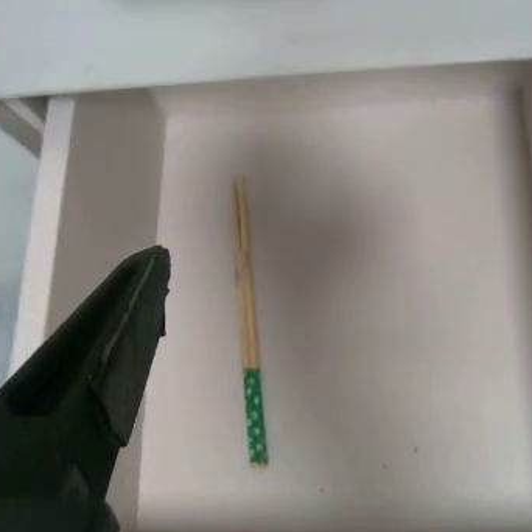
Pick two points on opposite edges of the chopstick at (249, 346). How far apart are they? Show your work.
Actual size ≈ 23.5 cm
Edges: (237, 177), (258, 466)
Size in pixels = √((258 - 237)² + (466 - 177)²) = 290 px
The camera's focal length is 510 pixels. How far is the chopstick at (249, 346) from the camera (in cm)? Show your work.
Depth = focal length · actual size / size in pixels = 510 · 23.5 / 290 = 41.3 cm
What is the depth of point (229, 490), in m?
0.384
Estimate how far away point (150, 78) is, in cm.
26.2
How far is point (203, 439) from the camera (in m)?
0.394
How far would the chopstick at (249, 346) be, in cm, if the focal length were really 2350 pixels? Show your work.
Depth = focal length · actual size / size in pixels = 2350 · 23.5 / 290 = 190.4 cm
